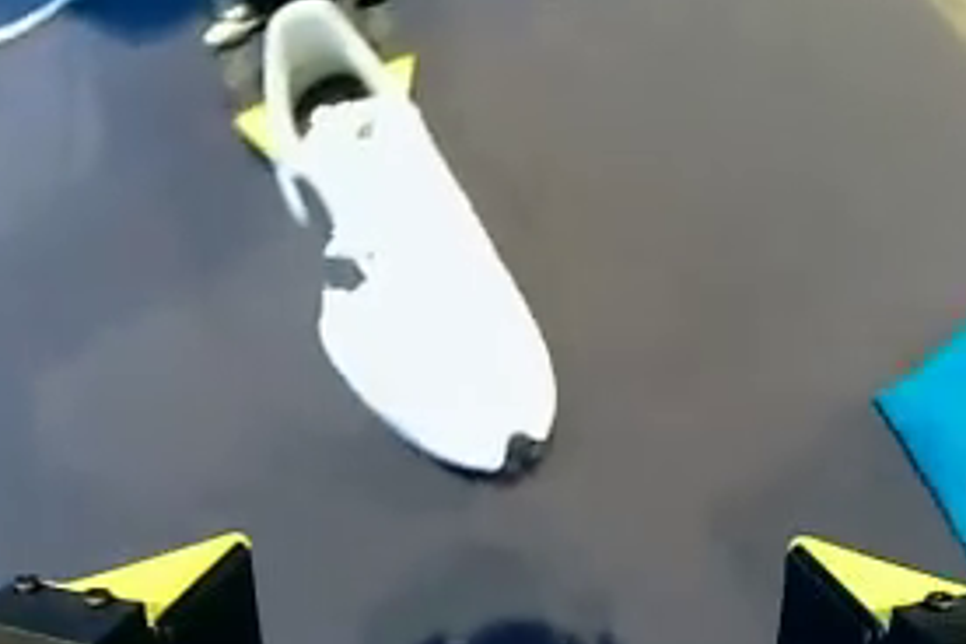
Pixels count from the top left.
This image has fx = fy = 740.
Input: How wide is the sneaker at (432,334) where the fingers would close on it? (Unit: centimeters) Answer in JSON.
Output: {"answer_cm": 9.1}
